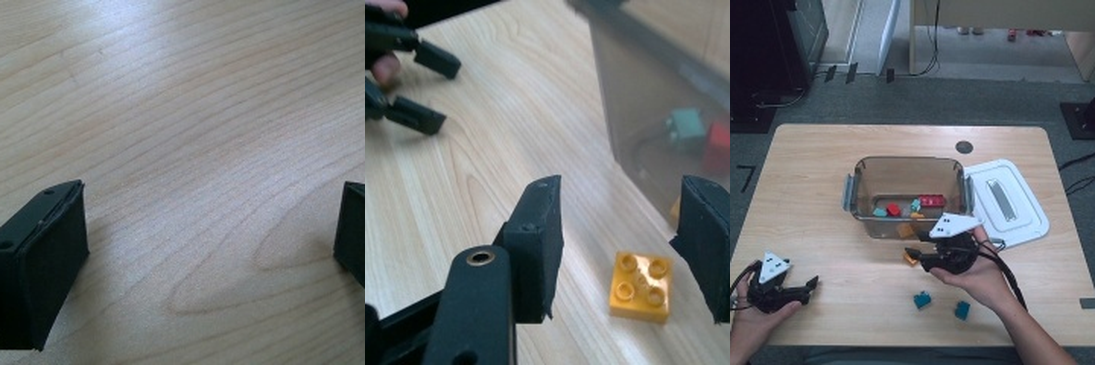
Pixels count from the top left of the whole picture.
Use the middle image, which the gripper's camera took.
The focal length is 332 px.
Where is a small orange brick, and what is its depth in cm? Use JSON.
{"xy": [641, 288], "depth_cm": 17.5}
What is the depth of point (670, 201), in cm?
20.1
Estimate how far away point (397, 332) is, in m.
0.060
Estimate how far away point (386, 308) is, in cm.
19.8
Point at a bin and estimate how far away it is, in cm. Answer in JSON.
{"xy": [699, 92], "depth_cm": 10.4}
